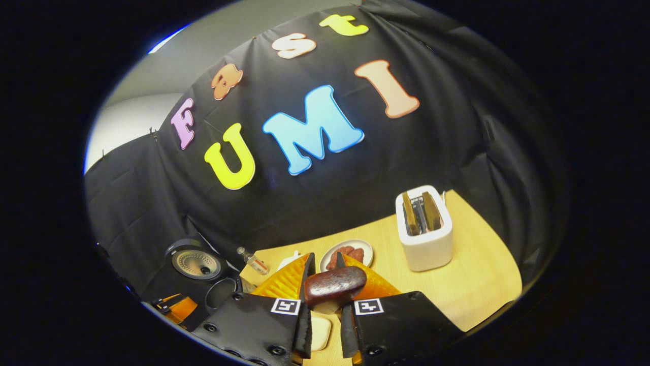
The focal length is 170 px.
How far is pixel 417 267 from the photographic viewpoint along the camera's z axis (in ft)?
1.047

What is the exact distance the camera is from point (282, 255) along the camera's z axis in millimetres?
767

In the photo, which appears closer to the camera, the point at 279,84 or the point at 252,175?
the point at 279,84

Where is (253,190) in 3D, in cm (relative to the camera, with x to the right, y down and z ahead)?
(-36.9, 1.9, 75.8)

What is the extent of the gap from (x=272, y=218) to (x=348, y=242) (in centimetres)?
42.6

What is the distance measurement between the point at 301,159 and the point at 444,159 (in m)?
0.640

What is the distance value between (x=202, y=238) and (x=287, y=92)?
1.262 metres

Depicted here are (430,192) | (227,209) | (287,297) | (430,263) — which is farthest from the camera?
(227,209)

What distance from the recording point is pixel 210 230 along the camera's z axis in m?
0.920

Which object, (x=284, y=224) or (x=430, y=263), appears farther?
(x=284, y=224)

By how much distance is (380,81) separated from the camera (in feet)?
1.647

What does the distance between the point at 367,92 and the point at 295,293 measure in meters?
0.697

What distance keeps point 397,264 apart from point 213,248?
4.126ft

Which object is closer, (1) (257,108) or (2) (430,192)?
(2) (430,192)

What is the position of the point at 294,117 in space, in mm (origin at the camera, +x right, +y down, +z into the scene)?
(-131, -322, 604)

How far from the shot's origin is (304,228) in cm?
79.6

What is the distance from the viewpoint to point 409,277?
337mm

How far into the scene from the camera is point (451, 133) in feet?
1.723

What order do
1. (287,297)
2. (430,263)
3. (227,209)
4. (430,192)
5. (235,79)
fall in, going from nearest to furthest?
1. (287,297)
2. (430,263)
3. (430,192)
4. (235,79)
5. (227,209)

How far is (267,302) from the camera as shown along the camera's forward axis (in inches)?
2.28

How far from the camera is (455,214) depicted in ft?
1.429

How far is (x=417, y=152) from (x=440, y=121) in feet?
0.665

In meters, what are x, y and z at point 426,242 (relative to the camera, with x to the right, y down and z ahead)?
(0.206, 0.131, 0.274)
